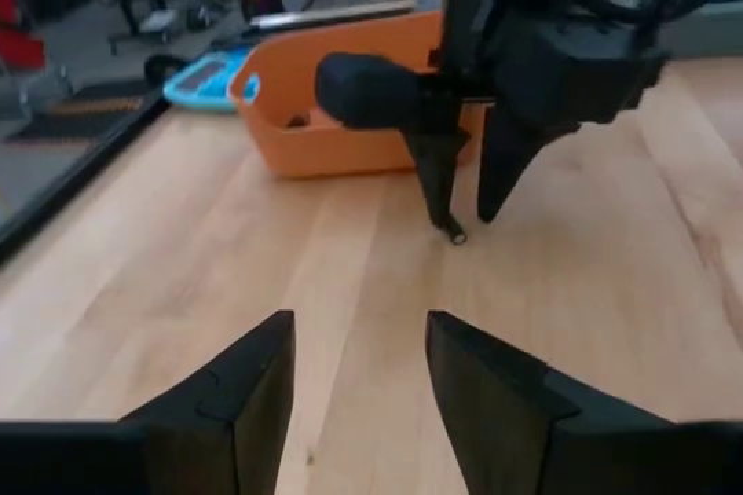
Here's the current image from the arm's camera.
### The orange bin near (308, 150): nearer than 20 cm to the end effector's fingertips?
No

